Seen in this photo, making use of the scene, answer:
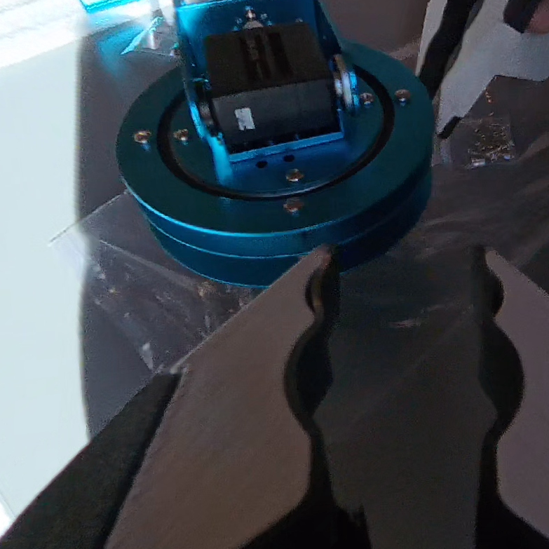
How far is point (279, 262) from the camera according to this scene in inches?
8.06

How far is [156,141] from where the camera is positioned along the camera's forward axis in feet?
0.758

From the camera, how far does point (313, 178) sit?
0.665 feet

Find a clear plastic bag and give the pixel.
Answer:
(535, 157)

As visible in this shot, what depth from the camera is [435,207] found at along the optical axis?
0.931ft

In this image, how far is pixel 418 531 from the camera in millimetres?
191

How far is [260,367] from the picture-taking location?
96 millimetres
